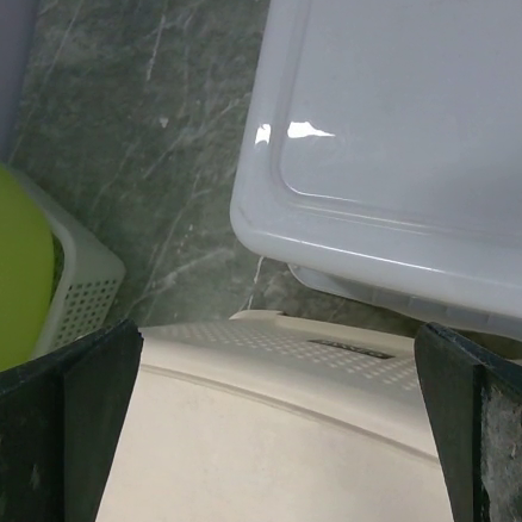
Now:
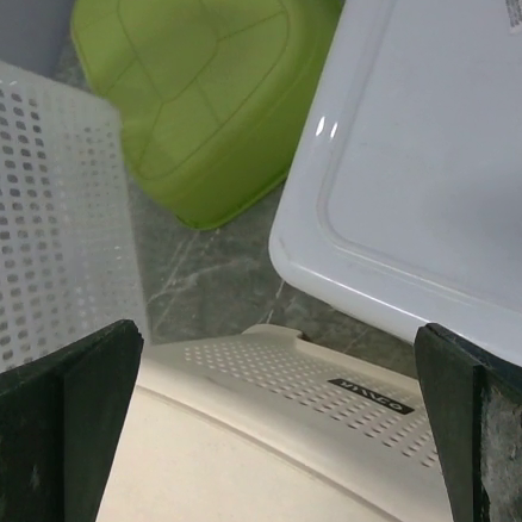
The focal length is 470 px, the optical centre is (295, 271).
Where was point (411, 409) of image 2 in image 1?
[392, 356]
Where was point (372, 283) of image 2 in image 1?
[332, 229]
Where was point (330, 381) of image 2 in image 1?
[310, 341]
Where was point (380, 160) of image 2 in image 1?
[327, 113]
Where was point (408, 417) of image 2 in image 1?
[387, 361]
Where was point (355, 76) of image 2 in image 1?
[295, 41]
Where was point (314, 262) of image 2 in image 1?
[276, 220]
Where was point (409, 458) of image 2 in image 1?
[387, 385]
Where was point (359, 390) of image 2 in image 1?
[338, 345]
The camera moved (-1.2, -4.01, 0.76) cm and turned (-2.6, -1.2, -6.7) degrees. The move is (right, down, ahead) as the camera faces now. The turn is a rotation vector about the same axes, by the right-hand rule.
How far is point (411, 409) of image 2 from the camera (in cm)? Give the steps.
Same point in image 1: (392, 356)
Lens distortion: small
With the camera's turn undone = (392, 356) rotated by (2.6, 1.2, 6.7) degrees = (392, 346)
Disparity in y = 346 - 409 = -63 px
Pixels from centre = 346 - 271 = 75 px
Depth = (focal length · move down - pixels from centre · move ahead) / disparity = (470 · (-4.01) - 75 · 0.76) / (-63) = (-1884.7 - 57) / (-63) = -1941.7 / (-63) = 30.8 cm
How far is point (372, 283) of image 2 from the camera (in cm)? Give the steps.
Same point in image 1: (332, 229)
Lens distortion: small
With the camera's turn undone = (332, 229) rotated by (2.6, 1.2, 6.7) degrees = (348, 213)
Disparity in y = 213 - 283 = -70 px
Pixels from centre = 213 - 271 = -58 px
Depth = (focal length · move down - pixels from centre · move ahead) / disparity = (470 · (-4.01) - (-58) · 0.76) / (-70) = (-1884.7 - (-44.08)) / (-70) = -1840.62 / (-70) = 26.3 cm
